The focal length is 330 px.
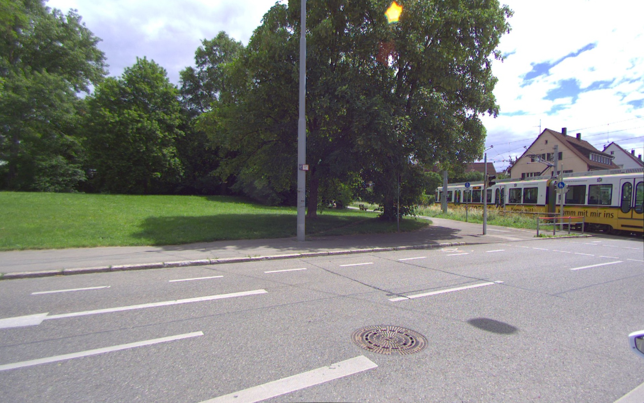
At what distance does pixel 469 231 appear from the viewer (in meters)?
16.5

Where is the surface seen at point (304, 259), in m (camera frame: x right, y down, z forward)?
(-0.52, 1.41, 8.73)

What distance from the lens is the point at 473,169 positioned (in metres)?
77.7

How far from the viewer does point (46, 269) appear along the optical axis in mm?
6740

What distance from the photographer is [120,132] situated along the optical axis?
32.7m

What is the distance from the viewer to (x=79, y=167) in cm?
3818

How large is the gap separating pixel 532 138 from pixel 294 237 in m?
53.6

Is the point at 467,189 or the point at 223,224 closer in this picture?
the point at 223,224

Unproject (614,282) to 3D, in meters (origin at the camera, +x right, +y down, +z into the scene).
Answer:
(5.76, 1.50, 6.57)

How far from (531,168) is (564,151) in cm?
483

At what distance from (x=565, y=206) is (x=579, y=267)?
17.1 m

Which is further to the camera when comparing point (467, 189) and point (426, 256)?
point (467, 189)

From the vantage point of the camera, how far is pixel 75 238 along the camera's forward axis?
1002 centimetres

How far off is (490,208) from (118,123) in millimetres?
34073

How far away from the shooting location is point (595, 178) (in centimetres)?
1993

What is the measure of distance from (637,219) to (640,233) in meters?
1.46

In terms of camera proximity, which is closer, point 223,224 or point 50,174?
point 223,224

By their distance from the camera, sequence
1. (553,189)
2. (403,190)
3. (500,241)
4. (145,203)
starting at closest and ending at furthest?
(500,241) < (403,190) < (553,189) < (145,203)

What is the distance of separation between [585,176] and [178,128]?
3614cm

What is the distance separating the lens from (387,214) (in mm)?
19172

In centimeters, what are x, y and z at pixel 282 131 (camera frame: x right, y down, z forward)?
(-209, -348, 1661)

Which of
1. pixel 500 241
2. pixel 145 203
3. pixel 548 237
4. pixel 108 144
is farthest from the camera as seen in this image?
pixel 108 144

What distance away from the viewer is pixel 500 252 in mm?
10503
